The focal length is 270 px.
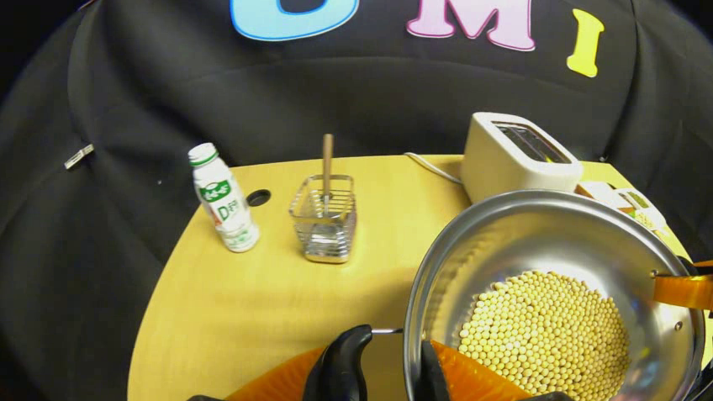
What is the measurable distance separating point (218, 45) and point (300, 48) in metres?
0.153

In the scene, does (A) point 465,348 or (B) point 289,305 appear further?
(B) point 289,305

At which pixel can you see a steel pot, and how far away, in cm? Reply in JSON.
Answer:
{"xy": [528, 237], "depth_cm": 18.3}

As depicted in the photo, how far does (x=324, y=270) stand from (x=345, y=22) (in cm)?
43.6

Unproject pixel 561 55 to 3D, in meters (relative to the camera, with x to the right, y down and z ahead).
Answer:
(0.442, -0.399, 0.390)

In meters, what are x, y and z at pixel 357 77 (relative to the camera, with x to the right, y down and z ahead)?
(-0.003, -0.252, 0.445)

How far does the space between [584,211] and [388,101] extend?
0.411 meters

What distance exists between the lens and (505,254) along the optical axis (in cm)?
18.6

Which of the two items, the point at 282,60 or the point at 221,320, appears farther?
the point at 282,60

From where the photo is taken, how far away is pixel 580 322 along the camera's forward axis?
14.3cm

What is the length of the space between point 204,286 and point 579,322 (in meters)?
0.401

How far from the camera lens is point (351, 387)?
9.1 cm

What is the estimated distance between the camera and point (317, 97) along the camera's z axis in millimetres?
466

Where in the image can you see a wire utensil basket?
(324, 219)

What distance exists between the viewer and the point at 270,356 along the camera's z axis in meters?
0.214

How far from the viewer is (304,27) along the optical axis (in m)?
0.360

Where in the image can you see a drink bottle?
[221, 200]

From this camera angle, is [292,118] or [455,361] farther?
[292,118]

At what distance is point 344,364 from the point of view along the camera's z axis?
0.345 ft

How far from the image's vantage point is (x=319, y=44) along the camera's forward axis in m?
0.390
